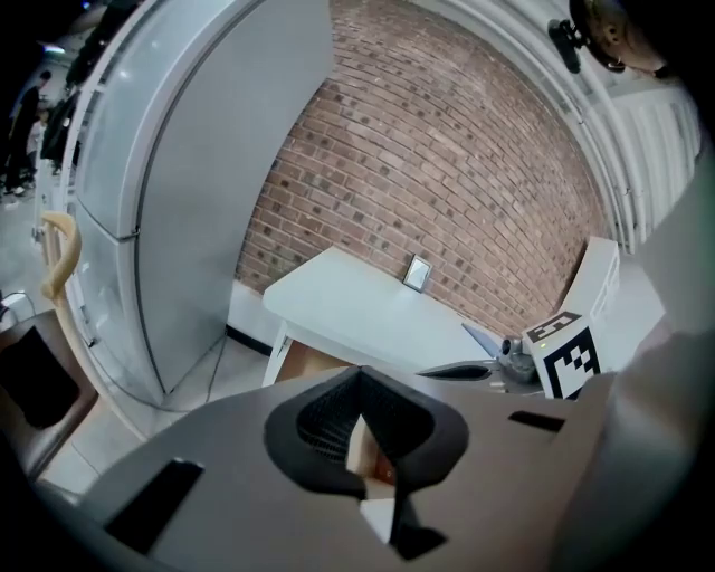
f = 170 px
> Next, the distance between the spot at pixel (445, 306) and the spot at pixel (480, 351). Give it in inches.
15.8
> Next, the distance between the spot at pixel (385, 406) and the spot at pixel (261, 378). Give it in inches.
37.6
> Next, the distance between the spot at pixel (228, 326) and the spot at pixel (245, 295). Give it in inches.
9.2
> Is the separation between the spot at pixel (245, 295) and the camera under 21 inches? (yes/no)
No.
> how much behind the spot at pixel (385, 406) is the spot at pixel (445, 306)
Give it in inches.
28.7
> in the picture how much farther away the spot at pixel (228, 326) is than the spot at pixel (480, 351)
Give it in inches.
15.8
> Camera-to-spot at pixel (468, 228) range? Give it in inches.
28.8
> From where this photo was taken, how far away is the spot at pixel (261, 378)? Give it in inches.
29.9
